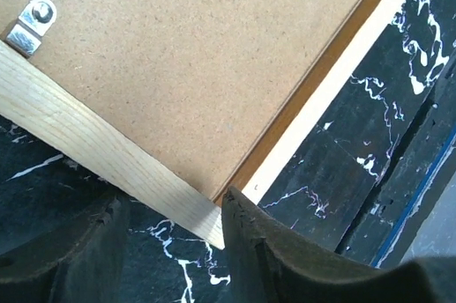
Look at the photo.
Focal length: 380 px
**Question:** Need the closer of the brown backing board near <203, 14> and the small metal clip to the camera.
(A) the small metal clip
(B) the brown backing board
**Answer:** (A)

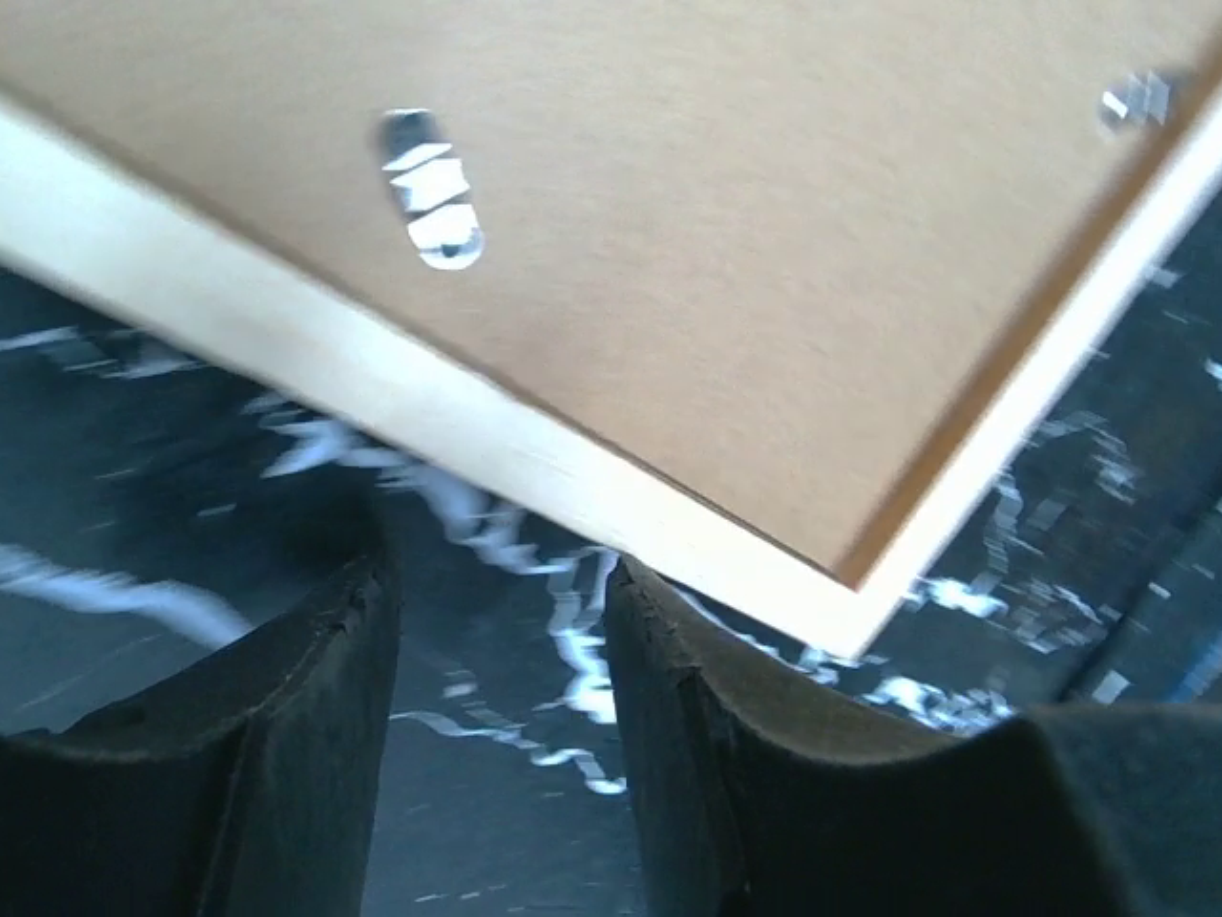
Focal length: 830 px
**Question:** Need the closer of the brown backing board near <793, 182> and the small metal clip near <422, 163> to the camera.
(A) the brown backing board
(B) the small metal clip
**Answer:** (B)

